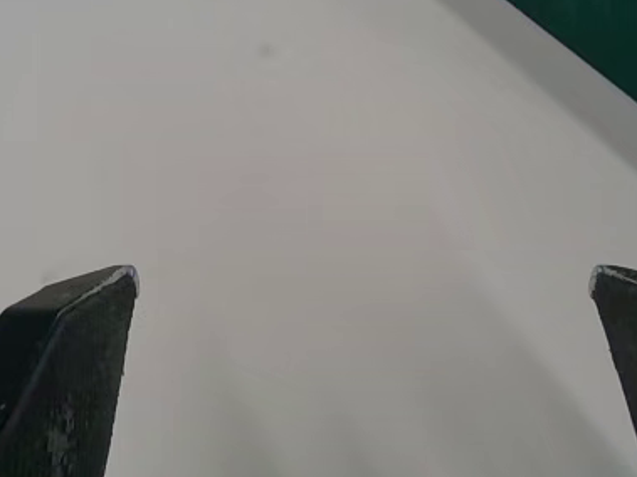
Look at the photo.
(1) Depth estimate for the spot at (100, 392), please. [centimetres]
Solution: About 8.4 centimetres.
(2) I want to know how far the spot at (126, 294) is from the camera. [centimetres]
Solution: About 9.7 centimetres.
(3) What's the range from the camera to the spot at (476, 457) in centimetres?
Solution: It's roughly 15.2 centimetres from the lens.
